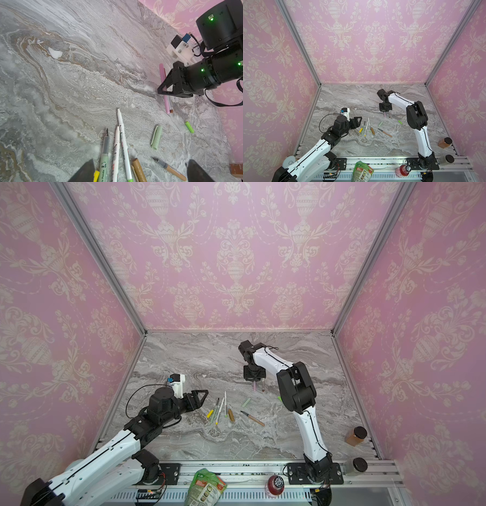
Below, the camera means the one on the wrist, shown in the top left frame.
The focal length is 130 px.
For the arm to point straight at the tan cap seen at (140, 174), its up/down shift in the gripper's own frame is 15 cm down.
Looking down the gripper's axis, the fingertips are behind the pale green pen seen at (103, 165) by 7 cm.
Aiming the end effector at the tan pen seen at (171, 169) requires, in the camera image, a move down.
